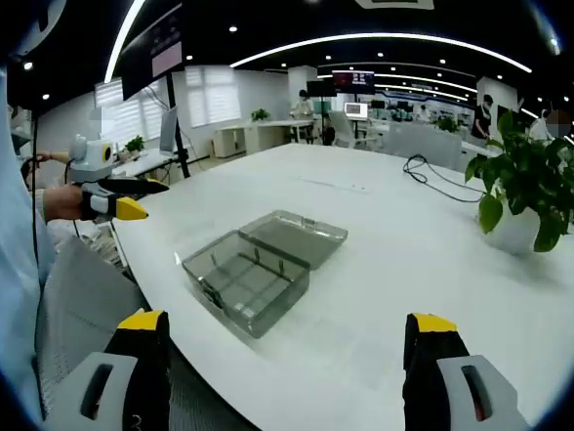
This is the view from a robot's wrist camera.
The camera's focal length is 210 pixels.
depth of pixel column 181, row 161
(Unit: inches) I'd estimate 38.8 in.
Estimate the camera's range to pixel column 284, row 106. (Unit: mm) Approximately 5888 mm.
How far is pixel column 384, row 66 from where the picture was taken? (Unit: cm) Close to 425.7 cm.
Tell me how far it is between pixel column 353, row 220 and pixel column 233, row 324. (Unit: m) Somewhere around 0.323 m.
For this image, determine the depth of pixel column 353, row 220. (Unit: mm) I'd say 435 mm.
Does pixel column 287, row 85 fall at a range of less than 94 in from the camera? no
